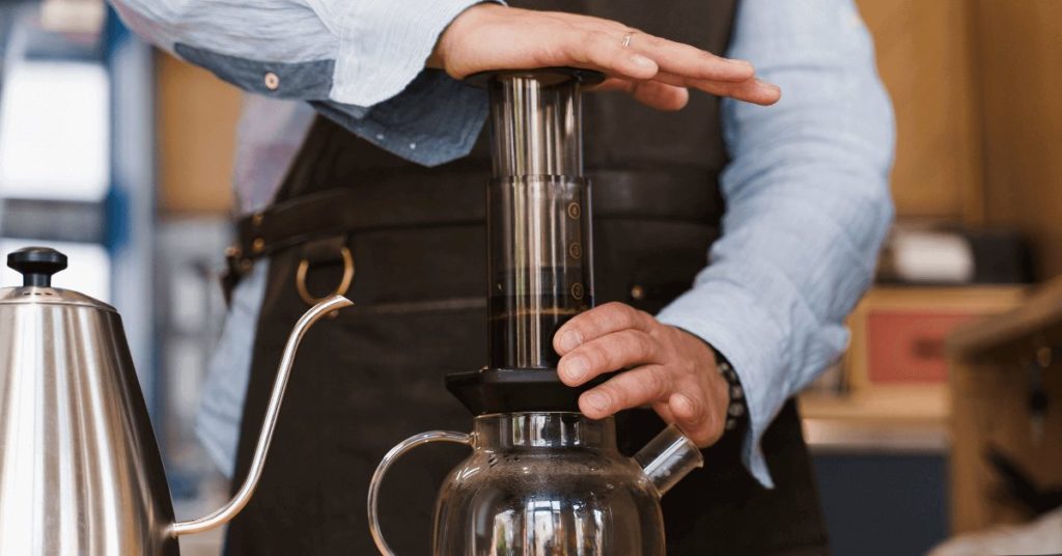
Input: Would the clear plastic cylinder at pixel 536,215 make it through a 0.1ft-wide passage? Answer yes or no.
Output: No
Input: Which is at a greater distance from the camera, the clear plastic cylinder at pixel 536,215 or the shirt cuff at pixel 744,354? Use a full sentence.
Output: When the clear plastic cylinder at pixel 536,215 and the shirt cuff at pixel 744,354 are compared by camera distance, the farther is the shirt cuff.
